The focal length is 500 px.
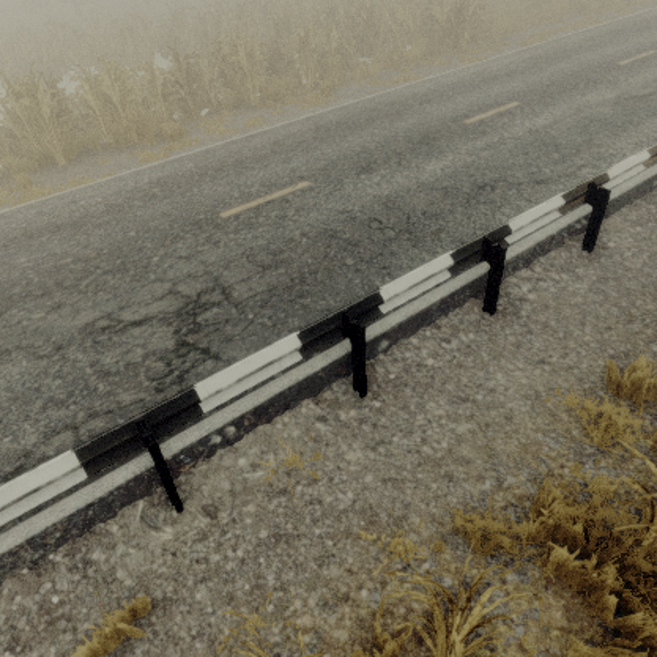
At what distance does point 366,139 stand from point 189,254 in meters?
5.11

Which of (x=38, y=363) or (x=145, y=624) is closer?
(x=145, y=624)

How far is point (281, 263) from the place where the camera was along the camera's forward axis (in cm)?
675

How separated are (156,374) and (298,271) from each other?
2.33 meters

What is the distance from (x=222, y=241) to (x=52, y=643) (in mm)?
5209

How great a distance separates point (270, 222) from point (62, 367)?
370cm

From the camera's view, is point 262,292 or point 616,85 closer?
point 262,292

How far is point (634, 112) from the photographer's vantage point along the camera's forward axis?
10.5 meters

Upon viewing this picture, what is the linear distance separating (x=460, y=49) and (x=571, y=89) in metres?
6.64

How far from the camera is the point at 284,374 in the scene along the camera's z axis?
5198 mm

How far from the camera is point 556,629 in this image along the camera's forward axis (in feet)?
11.3

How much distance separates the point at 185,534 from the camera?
4.00m

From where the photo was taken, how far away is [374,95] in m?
13.3

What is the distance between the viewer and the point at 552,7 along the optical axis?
73.4 feet

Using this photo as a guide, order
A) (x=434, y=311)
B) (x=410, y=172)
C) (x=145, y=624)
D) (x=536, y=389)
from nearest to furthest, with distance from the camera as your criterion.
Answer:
(x=145, y=624) → (x=536, y=389) → (x=434, y=311) → (x=410, y=172)

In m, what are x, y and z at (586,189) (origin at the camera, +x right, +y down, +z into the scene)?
(3.23, -1.75, 6.61)

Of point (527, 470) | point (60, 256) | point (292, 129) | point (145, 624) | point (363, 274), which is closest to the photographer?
point (145, 624)

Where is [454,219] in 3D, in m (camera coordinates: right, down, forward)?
(1.81, -1.59, 7.50)

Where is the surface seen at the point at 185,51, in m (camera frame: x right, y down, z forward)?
(-6.34, -12.15, 21.57)

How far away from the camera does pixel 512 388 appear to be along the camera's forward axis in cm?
513

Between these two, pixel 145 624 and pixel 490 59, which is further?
pixel 490 59

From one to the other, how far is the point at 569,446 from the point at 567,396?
57cm

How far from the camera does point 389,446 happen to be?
183 inches
